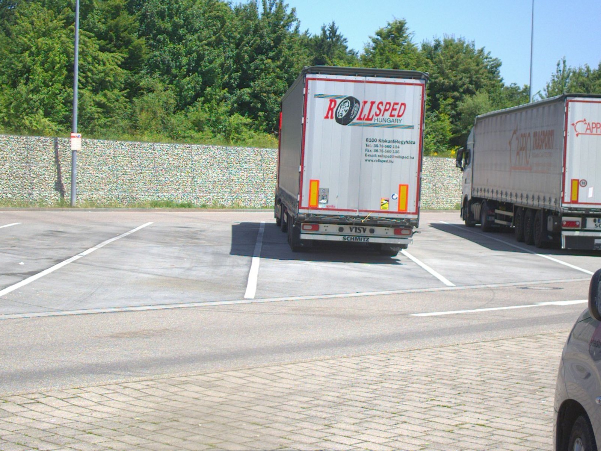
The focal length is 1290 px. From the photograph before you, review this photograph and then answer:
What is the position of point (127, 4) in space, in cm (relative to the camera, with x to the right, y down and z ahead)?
(-749, -948, 5543)

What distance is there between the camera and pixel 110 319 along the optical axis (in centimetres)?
1566

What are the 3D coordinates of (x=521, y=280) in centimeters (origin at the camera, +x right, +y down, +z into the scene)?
(413, 103, 2414)

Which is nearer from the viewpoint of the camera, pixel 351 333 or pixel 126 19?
pixel 351 333

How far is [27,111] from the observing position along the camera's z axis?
164 feet

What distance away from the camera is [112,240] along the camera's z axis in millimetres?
30079

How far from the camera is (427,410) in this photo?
8494 mm

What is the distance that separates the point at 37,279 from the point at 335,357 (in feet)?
31.2

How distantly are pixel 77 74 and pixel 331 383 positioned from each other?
43.1 meters

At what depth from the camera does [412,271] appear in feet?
85.1

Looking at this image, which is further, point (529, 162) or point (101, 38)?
point (101, 38)

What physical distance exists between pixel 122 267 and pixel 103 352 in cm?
1117

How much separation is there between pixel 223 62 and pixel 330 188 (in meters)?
31.9

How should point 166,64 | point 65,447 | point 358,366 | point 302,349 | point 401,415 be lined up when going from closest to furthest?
point 65,447
point 401,415
point 358,366
point 302,349
point 166,64

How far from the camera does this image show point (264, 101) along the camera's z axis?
59095 millimetres

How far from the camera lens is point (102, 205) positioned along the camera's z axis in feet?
155

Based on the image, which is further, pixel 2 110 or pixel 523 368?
pixel 2 110

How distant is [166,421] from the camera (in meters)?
7.92

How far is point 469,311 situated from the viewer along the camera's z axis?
17.3 m

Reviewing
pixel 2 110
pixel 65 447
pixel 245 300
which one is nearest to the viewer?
pixel 65 447

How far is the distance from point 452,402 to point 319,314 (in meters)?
7.79

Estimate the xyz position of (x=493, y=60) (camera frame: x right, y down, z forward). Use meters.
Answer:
(10.89, -9.22, 72.65)

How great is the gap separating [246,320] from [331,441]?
27.5 feet
